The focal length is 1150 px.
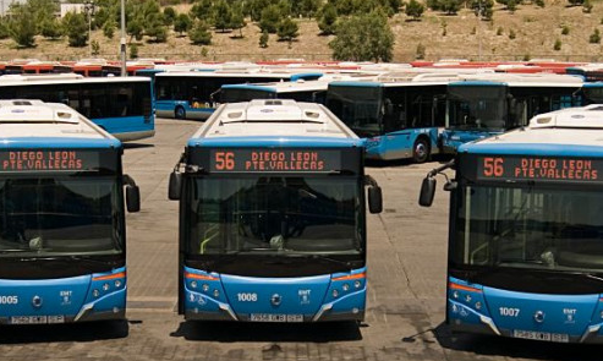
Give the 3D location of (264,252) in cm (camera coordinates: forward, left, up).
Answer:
(1457, 47, -92)

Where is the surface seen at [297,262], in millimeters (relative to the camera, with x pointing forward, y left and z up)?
(14468, 48, -1038)

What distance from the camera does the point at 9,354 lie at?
14453mm

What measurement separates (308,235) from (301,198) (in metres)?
0.50

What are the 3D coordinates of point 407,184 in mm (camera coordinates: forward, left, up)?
(33486, -3102, -112)

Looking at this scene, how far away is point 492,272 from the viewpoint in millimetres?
13780

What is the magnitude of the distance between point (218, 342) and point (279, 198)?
2.10 meters

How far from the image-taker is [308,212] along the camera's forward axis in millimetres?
14826

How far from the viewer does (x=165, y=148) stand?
4421 centimetres

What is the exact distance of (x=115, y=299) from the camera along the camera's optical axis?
47.7ft

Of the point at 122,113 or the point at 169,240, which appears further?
the point at 122,113

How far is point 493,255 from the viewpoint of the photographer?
45.5ft

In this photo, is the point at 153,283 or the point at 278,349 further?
the point at 153,283

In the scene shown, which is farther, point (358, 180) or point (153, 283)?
point (153, 283)

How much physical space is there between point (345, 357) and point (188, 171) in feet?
10.2

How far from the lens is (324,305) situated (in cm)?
1450

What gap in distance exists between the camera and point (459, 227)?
1409cm

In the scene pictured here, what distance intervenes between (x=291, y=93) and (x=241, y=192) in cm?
2673

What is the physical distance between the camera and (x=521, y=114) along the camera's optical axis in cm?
3943

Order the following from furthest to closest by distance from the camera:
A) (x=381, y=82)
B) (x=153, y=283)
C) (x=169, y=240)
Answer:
(x=381, y=82)
(x=169, y=240)
(x=153, y=283)

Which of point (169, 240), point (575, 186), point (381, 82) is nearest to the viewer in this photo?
point (575, 186)

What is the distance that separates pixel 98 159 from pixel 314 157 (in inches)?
110

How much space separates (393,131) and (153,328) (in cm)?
2381
